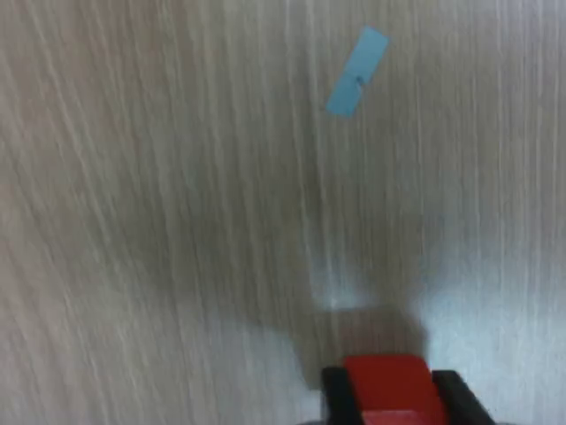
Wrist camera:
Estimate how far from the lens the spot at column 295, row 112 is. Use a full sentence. The spot at column 295, row 112 has a depth from the camera of 146 mm.
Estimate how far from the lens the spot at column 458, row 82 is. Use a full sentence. The spot at column 458, row 82 has a depth from the camera of 147 mm.
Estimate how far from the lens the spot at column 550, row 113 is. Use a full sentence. The spot at column 550, row 113 has a depth from the camera of 151 mm.
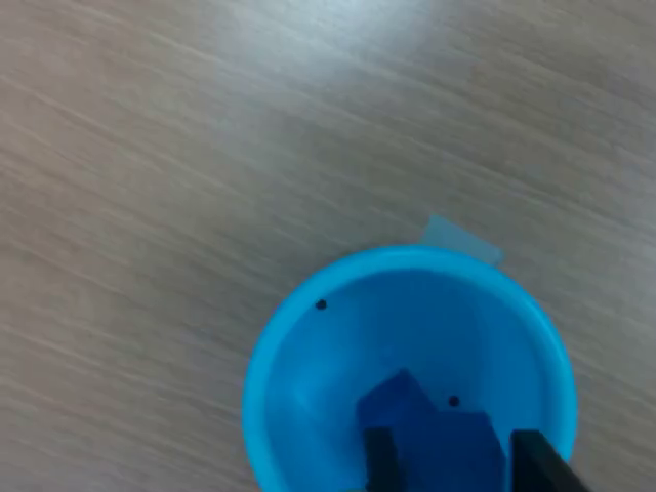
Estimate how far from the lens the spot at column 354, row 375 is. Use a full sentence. The spot at column 354, row 375 has a depth from the camera of 255 mm.
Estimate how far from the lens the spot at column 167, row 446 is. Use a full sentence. The spot at column 167, row 446 has a depth from the camera of 266 mm.
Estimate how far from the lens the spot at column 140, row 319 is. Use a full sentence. The spot at column 140, row 319 has a depth from the camera of 259 mm.
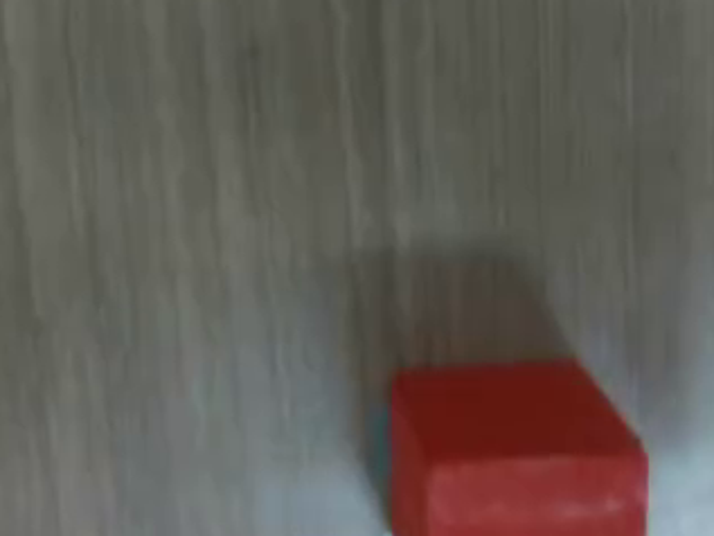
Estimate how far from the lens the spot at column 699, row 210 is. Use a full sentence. The spot at column 699, row 210 has a depth from the camera of 176 mm.
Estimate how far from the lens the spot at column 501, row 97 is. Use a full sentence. The spot at column 501, row 97 has a depth from the camera of 168 mm.
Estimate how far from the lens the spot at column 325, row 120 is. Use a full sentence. The spot at column 325, row 120 has a depth from the camera of 166 mm.
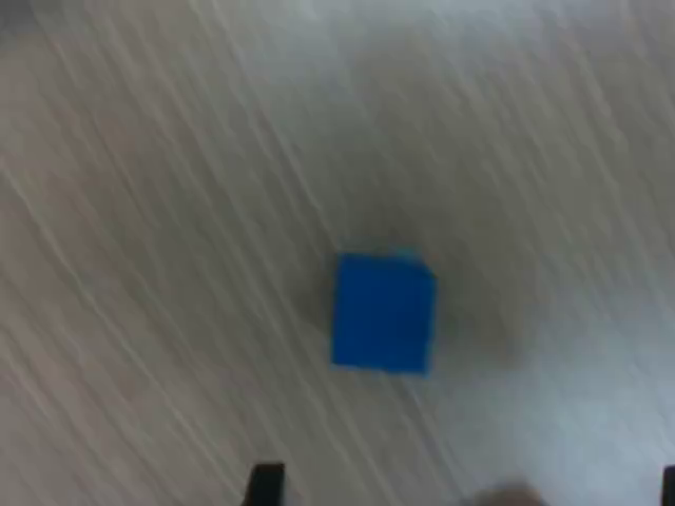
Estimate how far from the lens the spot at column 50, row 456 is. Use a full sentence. The spot at column 50, row 456 has a depth from the camera of 195 mm.
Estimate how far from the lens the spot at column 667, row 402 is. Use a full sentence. The spot at column 667, row 402 has a depth from the camera of 196 mm.
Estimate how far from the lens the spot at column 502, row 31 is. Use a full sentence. The spot at column 502, row 31 has a depth from the camera of 179 mm.
